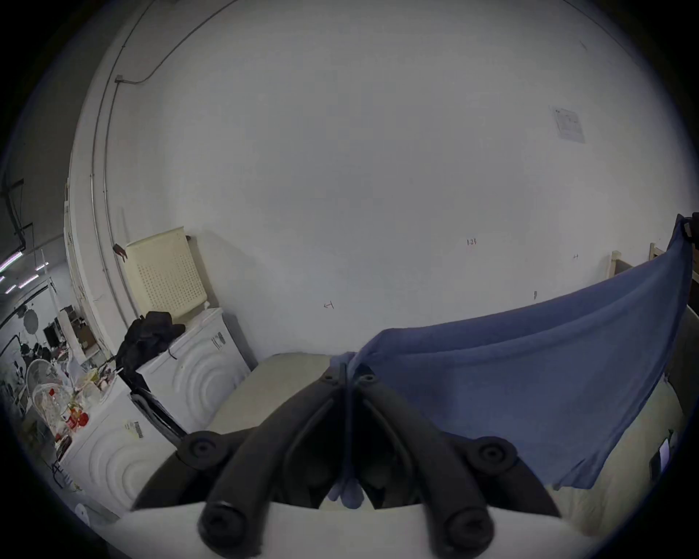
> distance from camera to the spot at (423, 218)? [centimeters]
71.4 centimetres
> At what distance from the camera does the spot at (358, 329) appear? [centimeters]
94.6 centimetres
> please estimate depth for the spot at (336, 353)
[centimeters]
102.5 centimetres
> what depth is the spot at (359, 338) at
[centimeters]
96.2 centimetres
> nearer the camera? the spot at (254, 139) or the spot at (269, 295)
The spot at (254, 139)
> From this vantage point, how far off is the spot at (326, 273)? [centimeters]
87.9 centimetres
